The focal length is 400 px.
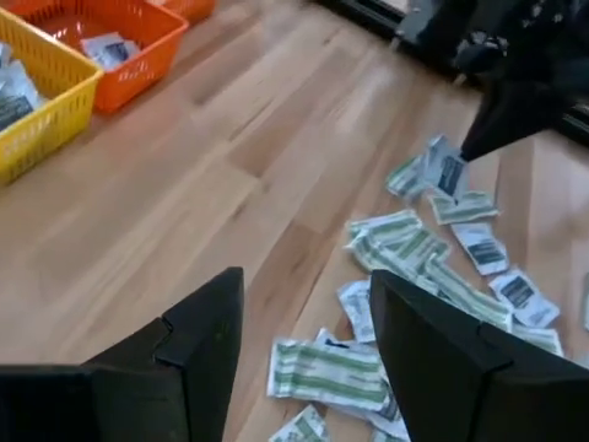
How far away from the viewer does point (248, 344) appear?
26.9 cm

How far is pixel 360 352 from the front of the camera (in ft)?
0.943

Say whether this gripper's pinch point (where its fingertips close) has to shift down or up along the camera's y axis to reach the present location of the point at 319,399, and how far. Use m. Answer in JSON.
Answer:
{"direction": "down", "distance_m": 0.095}

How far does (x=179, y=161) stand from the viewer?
0.347 meters

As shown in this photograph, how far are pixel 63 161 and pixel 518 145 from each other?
1.768 feet

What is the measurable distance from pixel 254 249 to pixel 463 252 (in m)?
0.207

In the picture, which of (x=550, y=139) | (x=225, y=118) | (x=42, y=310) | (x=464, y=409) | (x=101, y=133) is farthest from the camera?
(x=550, y=139)

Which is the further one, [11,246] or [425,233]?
[425,233]

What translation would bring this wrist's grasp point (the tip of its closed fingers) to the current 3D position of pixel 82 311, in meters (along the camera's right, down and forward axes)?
(-0.141, 0.038, 0.138)

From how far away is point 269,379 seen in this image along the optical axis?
0.257m

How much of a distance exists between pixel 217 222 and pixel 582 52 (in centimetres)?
32.3

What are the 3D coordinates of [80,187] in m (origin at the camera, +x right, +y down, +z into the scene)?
(-0.167, -0.026, 0.300)

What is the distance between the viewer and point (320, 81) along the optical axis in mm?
491

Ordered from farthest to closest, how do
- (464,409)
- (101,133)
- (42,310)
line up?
(101,133), (42,310), (464,409)

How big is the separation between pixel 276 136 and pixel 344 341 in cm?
21.5

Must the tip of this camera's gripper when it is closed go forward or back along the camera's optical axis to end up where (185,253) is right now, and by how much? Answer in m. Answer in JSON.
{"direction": "forward", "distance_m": 0.185}

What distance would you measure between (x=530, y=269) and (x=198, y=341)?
0.421 meters

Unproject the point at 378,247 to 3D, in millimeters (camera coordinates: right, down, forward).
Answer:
(73, 23, 353)

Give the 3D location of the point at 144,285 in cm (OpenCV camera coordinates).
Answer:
(-10.5, 4.5, 27.1)

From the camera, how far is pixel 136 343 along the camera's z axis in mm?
64

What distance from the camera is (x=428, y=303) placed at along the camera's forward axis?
0.276 feet

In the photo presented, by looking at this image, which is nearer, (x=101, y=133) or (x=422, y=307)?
(x=422, y=307)

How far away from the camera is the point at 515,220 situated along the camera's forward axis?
17.44 inches

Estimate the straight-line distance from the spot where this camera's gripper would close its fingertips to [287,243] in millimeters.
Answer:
221

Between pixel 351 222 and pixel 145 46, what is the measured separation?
274mm

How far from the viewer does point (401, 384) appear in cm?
8.7

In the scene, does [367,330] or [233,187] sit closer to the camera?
[367,330]
